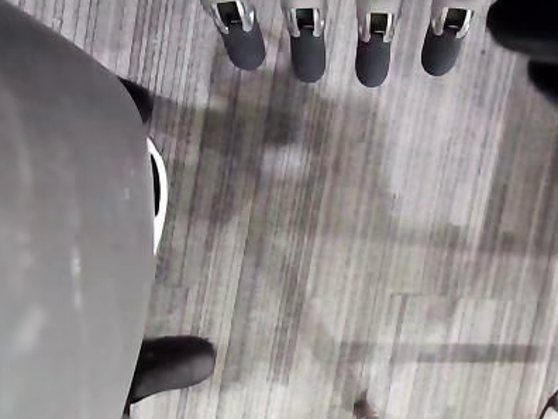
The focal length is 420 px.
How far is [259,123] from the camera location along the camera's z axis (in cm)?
57.1

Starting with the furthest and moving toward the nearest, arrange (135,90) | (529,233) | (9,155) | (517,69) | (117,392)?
(529,233) → (517,69) → (135,90) → (117,392) → (9,155)

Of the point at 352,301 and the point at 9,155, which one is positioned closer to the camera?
the point at 9,155

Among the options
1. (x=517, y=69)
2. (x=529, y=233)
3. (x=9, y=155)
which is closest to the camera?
(x=9, y=155)

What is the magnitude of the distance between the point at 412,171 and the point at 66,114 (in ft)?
1.73

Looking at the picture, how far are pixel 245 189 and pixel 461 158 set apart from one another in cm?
32.3

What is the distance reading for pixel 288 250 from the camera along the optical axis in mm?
607

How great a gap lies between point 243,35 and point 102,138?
66 millimetres

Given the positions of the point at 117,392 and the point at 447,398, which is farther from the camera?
the point at 447,398

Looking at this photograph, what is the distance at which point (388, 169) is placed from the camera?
0.60m

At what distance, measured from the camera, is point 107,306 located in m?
0.17

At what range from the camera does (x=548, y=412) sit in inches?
28.55

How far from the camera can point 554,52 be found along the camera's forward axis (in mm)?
63

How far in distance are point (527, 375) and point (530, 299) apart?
13.8 centimetres

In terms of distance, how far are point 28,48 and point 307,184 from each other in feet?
1.52

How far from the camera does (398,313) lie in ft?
2.12

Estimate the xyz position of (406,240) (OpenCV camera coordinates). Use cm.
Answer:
(19.1, 4.7, 62.6)

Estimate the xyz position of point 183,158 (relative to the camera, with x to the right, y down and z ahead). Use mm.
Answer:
(-116, -65, 568)

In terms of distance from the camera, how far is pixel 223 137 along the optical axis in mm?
569

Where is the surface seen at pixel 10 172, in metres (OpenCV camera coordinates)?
(-0.071, -0.011, 0.131)

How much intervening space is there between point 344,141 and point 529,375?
1.723 feet

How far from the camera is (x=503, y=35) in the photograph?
0.237 ft

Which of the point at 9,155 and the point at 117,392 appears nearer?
the point at 9,155
